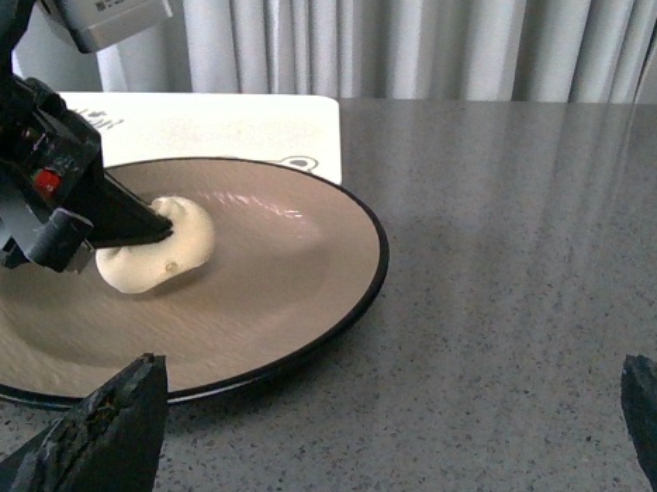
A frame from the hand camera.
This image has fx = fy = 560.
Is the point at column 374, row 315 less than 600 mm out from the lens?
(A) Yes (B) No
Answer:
(A) Yes
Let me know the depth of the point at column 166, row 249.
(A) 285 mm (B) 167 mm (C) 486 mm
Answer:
(A) 285 mm
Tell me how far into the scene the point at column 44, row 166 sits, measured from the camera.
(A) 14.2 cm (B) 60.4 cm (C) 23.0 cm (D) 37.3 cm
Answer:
(C) 23.0 cm
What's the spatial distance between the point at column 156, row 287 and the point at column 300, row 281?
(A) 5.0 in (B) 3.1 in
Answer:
(B) 3.1 in
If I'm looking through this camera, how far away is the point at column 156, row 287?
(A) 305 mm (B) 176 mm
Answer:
(A) 305 mm
